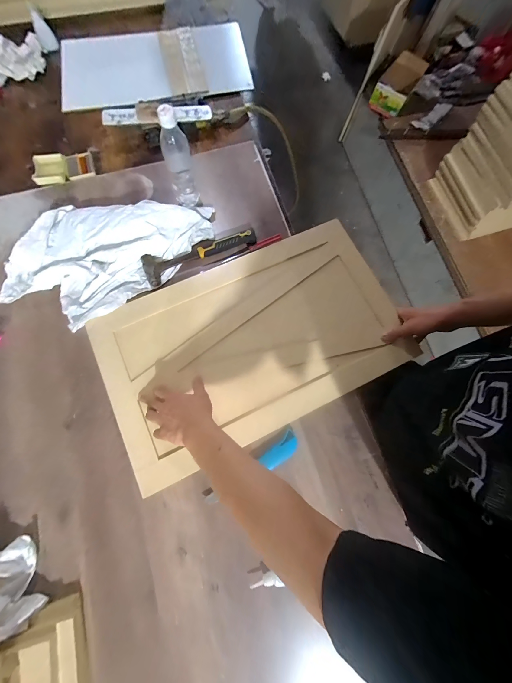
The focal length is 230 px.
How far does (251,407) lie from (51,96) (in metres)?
1.058

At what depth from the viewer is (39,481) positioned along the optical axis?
450 mm

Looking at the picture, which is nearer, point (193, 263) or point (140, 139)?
point (193, 263)

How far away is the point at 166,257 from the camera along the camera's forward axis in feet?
1.823

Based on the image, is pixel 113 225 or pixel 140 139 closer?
pixel 113 225

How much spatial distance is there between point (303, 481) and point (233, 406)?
21.1cm

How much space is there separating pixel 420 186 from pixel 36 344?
180.9 cm

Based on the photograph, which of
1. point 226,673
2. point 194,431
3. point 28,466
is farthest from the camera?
point 28,466

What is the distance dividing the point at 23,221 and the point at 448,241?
168.3 centimetres

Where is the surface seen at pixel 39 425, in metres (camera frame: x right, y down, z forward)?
(-0.447, 0.172, 0.480)

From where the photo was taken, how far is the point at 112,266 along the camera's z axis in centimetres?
50.8

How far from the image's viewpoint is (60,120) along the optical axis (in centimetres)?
67.3

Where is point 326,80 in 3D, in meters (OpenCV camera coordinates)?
(0.591, -2.177, 1.938)

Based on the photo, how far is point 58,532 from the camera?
0.431 meters

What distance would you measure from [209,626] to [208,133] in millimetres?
1114

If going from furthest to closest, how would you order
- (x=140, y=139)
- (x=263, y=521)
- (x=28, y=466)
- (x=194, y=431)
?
(x=140, y=139)
(x=28, y=466)
(x=194, y=431)
(x=263, y=521)

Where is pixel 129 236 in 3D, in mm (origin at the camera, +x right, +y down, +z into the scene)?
(-279, -232, 512)

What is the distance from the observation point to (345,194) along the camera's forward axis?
1.579m

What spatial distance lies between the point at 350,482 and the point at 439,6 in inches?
97.52

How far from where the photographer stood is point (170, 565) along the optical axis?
42.7 centimetres

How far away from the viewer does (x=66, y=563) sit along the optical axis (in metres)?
0.417

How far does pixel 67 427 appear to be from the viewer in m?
0.480

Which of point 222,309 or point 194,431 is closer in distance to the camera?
point 194,431
